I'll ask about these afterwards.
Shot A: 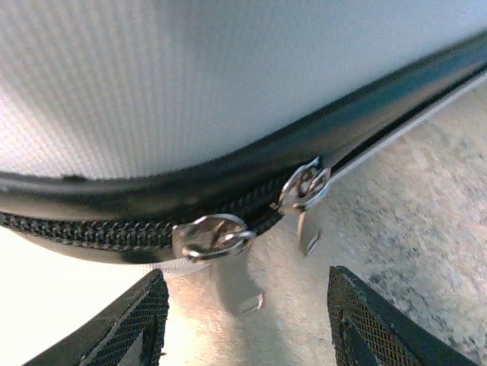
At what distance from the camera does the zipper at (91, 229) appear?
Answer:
It's 0.077 meters away.
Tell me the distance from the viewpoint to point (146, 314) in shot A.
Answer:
I'd estimate 0.076 meters.
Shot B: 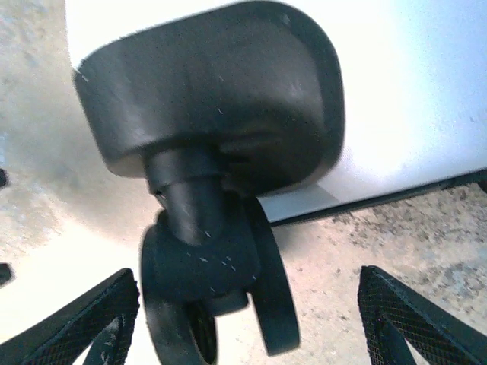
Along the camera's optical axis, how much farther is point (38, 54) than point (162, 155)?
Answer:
Depth difference is 0.224 meters.
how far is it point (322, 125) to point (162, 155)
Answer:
The distance is about 0.045 meters.
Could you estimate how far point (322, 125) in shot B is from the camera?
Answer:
Close to 0.082 meters.
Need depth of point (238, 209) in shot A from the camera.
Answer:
That's 0.087 meters.
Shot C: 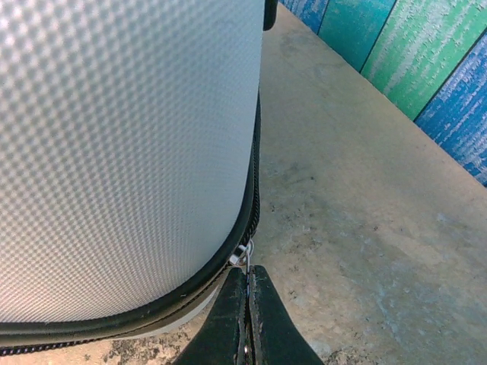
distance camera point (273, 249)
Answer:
Depth: 0.221 meters.
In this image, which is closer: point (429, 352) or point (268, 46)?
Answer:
Looks like point (429, 352).
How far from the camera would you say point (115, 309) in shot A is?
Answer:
Estimated at 0.067 meters.
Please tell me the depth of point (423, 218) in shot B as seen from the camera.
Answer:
Close to 0.290 meters.
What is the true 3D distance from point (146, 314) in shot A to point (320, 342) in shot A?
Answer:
My estimate is 0.113 meters.
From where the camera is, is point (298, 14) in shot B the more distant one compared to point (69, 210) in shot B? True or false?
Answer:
false
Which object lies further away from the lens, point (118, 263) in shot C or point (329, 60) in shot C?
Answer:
Farther: point (329, 60) in shot C
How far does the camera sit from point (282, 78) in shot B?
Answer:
The depth is 0.076 meters.
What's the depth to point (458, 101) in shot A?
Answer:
Roughly 0.292 meters from the viewpoint.
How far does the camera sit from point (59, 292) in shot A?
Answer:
0.138 meters from the camera.
